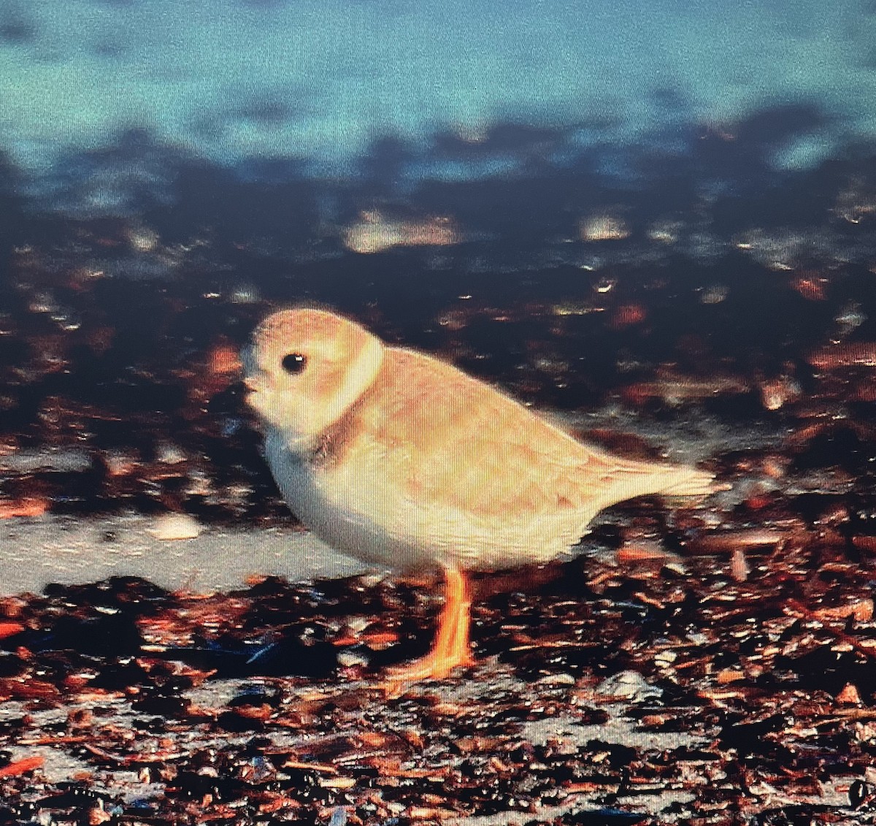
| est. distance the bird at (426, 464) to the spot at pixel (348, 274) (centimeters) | 8 |
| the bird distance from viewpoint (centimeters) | 55 |
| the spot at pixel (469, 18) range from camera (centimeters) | 59 |
